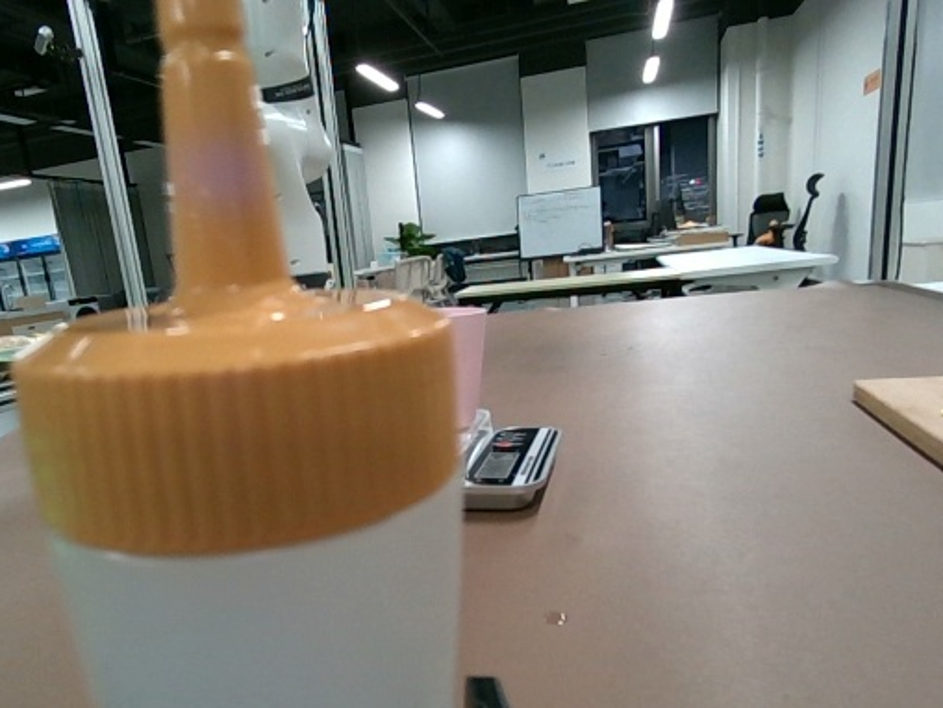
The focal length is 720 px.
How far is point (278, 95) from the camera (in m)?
1.105
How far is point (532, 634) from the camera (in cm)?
31.1
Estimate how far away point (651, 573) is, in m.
0.354
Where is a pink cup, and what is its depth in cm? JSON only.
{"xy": [475, 328], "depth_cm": 50.4}
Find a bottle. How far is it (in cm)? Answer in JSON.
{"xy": [239, 443], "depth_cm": 7.4}
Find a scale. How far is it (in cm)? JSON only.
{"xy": [508, 462], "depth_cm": 49.1}
